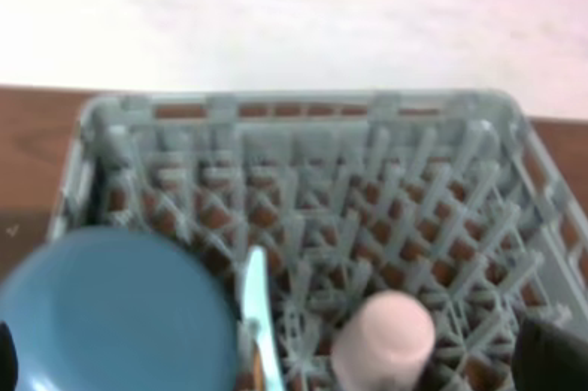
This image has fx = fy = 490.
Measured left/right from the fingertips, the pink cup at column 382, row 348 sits 8.4 cm right.
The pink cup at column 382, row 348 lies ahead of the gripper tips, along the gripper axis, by 20.4 cm.
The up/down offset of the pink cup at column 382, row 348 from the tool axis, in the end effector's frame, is 18.8 cm down.
